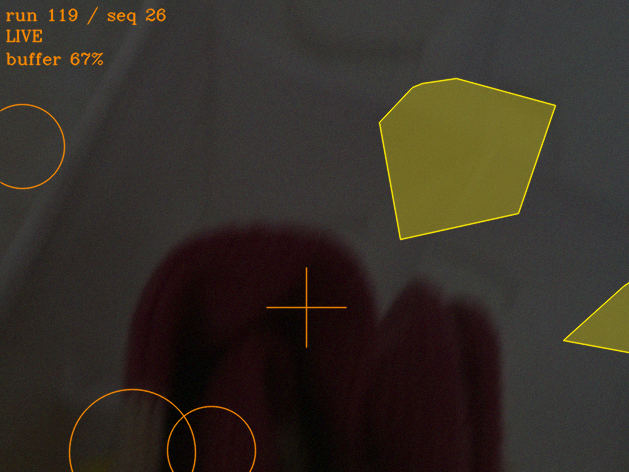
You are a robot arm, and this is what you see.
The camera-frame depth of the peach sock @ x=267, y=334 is 7.6 cm.
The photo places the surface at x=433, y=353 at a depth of 6.7 cm.
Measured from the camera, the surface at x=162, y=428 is 6.4 cm away.
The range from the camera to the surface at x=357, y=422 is 7.0 cm.
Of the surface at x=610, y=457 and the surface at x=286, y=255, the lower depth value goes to the surface at x=286, y=255.
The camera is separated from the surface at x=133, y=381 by 6.0 cm.
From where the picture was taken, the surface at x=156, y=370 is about 6.1 cm away.
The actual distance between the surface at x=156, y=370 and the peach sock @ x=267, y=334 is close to 1.8 cm.
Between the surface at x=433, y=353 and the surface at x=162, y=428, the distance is 3.2 cm.
